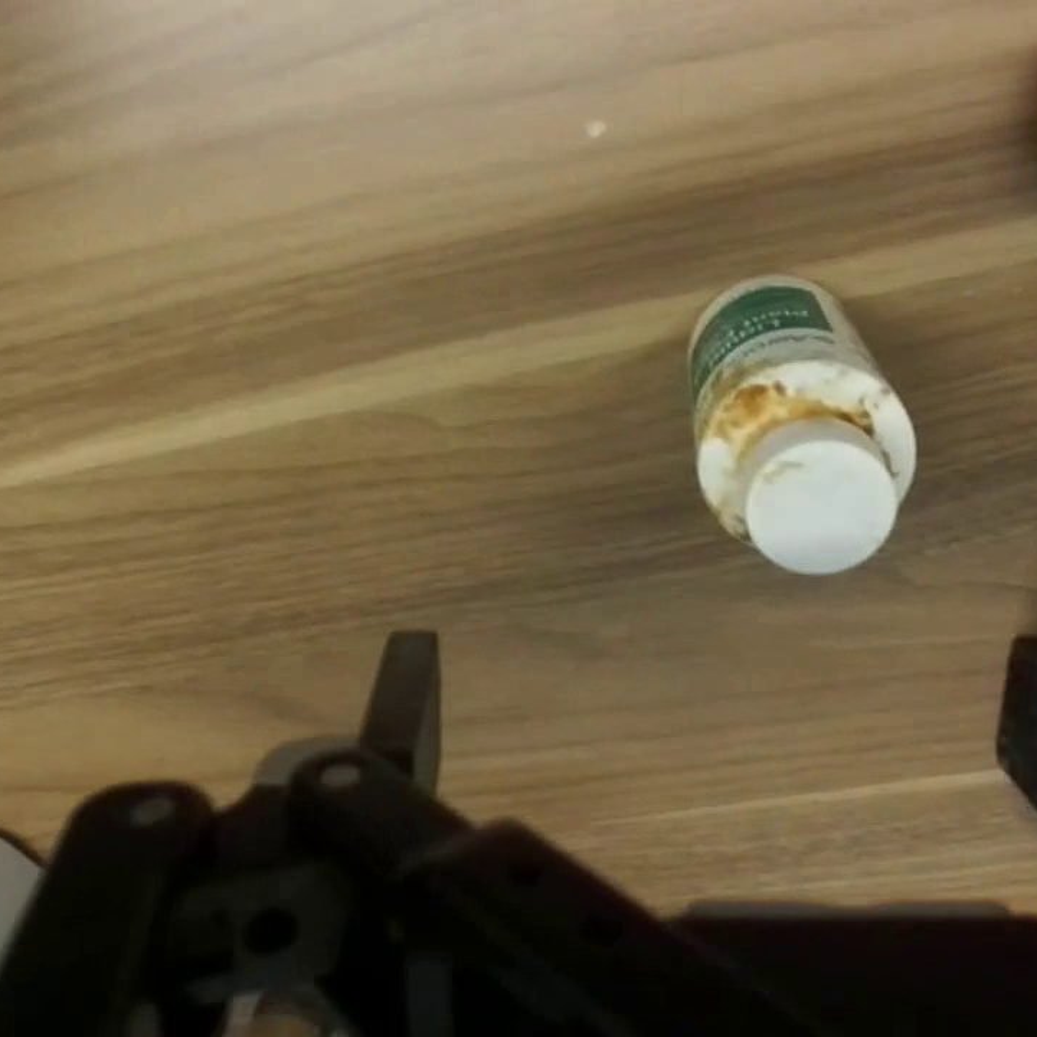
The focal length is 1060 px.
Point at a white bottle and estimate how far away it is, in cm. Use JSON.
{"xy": [805, 444], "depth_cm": 18.2}
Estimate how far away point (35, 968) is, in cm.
8.6
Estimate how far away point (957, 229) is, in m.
0.255
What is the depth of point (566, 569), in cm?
30.5
